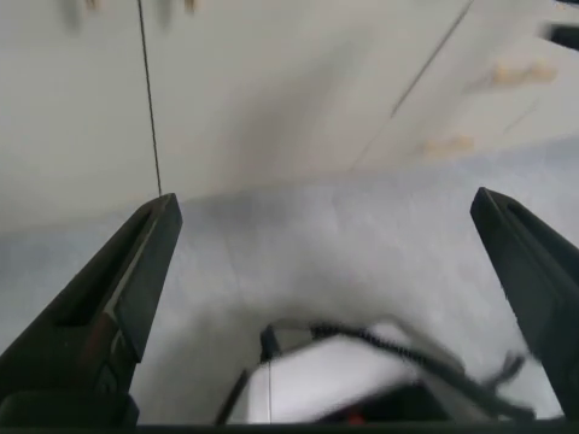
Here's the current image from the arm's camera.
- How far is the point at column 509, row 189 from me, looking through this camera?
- Roughly 42.8in
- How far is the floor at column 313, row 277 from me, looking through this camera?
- Roughly 33.3in
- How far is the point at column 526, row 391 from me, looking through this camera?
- Roughly 33.4in
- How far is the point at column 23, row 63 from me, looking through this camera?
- Roughly 14.8in
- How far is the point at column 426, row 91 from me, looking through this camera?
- Roughly 27.1in
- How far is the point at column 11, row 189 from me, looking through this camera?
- Roughly 21.4in
